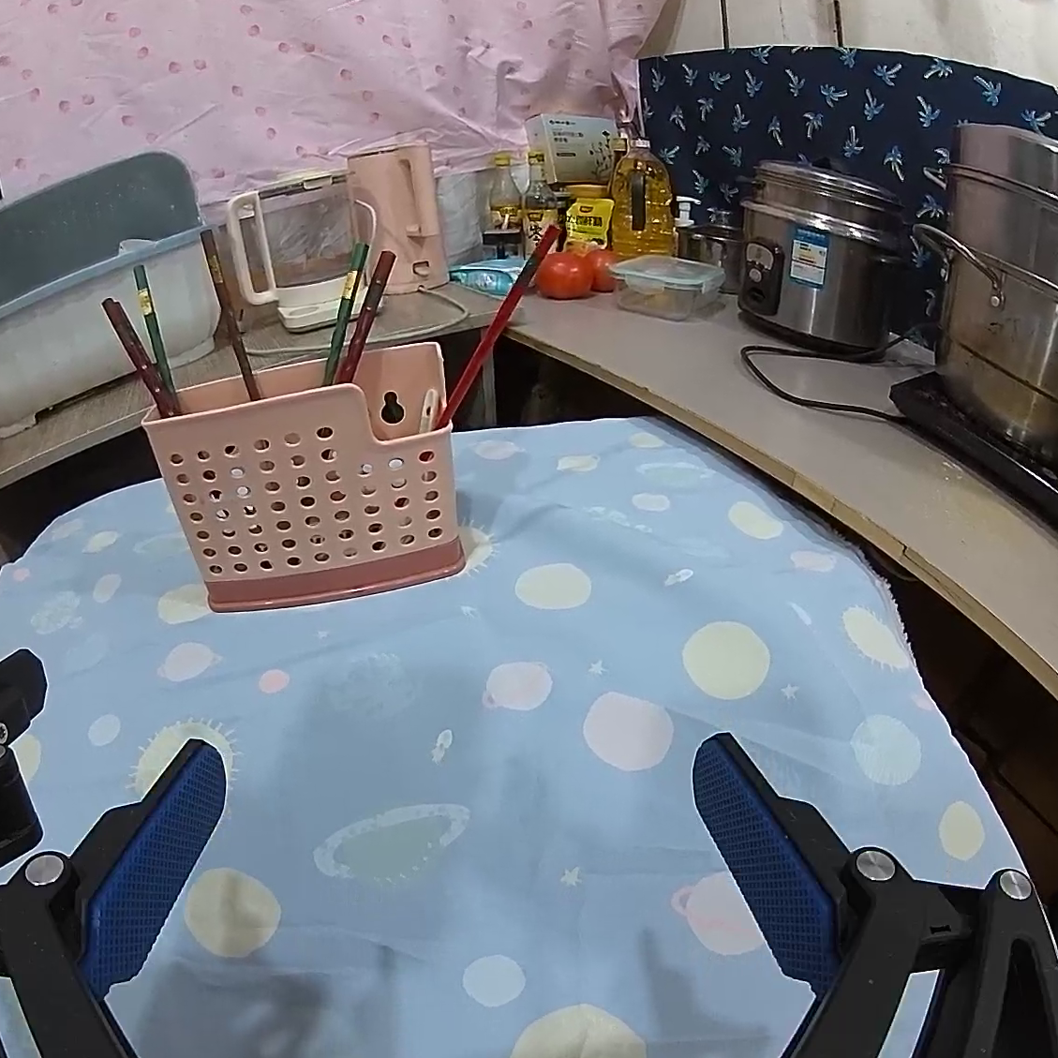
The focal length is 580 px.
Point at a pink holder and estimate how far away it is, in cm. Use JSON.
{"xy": [307, 493], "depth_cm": 33.7}
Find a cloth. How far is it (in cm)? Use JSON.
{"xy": [458, 886], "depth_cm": 23.1}
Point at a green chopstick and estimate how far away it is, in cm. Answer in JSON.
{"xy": [350, 298], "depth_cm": 33.1}
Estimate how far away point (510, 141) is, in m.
0.926
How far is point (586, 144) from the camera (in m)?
0.956
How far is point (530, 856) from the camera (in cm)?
24.0
